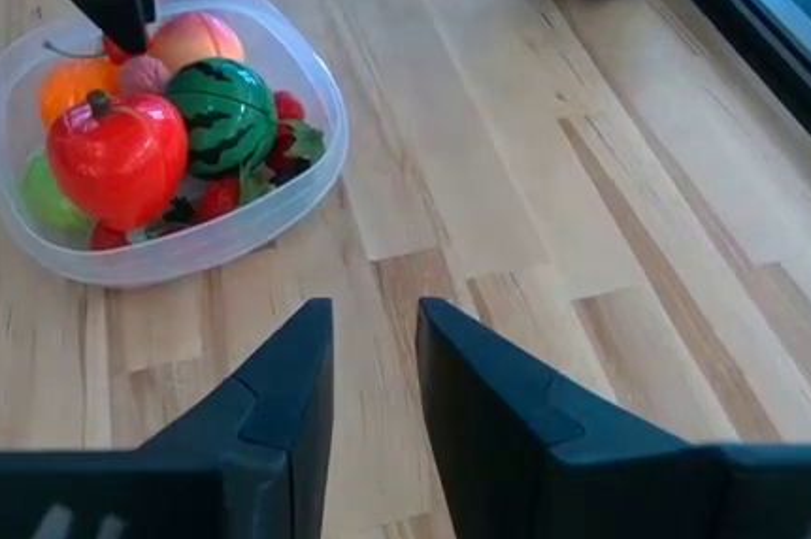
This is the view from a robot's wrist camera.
Question: Would the green melon be too wide for fingers opened to 9 centimeters? Answer yes or no.
Answer: no

Question: Tell me: right or left, which way does the green melon have to move to be centred across the width of the photo?
Answer: right

